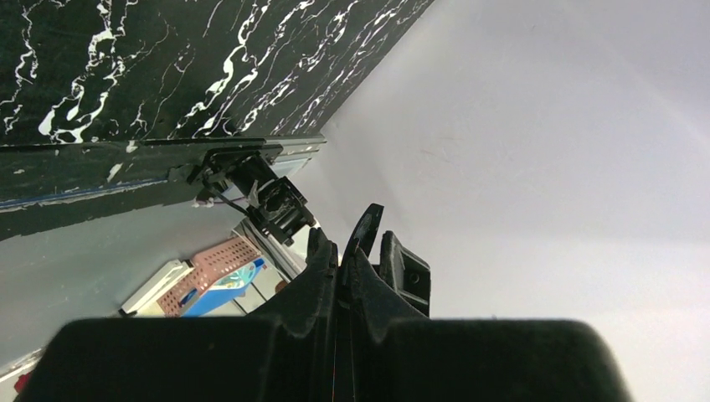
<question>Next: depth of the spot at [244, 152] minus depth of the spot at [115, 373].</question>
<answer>53 centimeters</answer>
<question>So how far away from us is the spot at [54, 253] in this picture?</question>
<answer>42 centimeters</answer>
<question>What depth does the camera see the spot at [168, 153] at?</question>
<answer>43 centimeters</answer>
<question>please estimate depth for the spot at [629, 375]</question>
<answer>70 centimeters</answer>
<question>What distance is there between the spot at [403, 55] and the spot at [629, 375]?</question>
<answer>78 centimeters</answer>
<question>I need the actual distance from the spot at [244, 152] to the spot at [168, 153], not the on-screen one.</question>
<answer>14 centimeters</answer>
